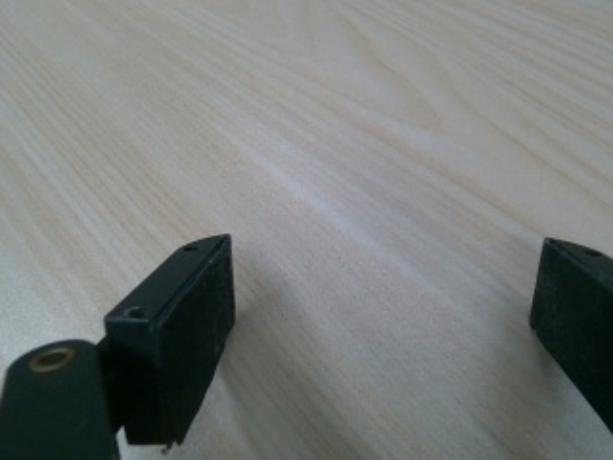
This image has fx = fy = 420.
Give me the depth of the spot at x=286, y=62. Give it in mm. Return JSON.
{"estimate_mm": 150}
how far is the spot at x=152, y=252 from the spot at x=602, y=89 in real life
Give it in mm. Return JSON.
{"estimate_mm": 156}
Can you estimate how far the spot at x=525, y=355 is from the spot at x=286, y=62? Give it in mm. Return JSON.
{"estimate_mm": 121}
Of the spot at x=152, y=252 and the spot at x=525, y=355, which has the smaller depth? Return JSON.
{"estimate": "spot at x=525, y=355"}
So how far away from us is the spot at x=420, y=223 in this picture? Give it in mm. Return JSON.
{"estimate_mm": 117}
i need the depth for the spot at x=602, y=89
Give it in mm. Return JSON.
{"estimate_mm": 135}
